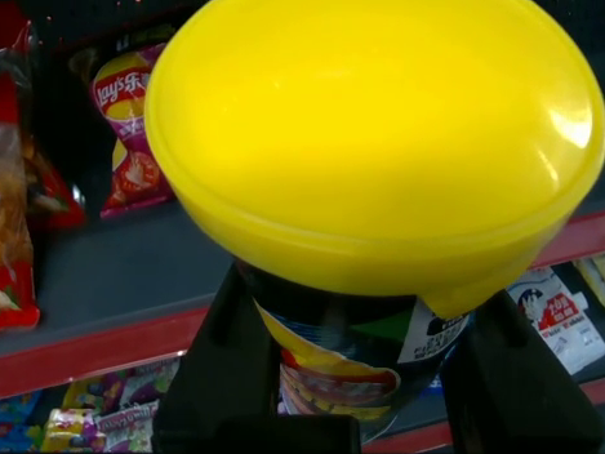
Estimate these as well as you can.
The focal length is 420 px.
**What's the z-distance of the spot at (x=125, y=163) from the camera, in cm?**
Approx. 46.6 centimetres.

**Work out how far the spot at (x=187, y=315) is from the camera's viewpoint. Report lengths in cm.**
Approx. 35.5 centimetres.

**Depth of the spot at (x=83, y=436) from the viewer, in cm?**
Approx. 71.2 centimetres.

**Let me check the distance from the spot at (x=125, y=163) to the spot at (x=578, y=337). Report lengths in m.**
Approx. 0.740 metres.

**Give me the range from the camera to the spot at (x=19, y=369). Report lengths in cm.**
Approx. 36.6 centimetres.

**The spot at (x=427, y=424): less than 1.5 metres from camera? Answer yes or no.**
Yes.

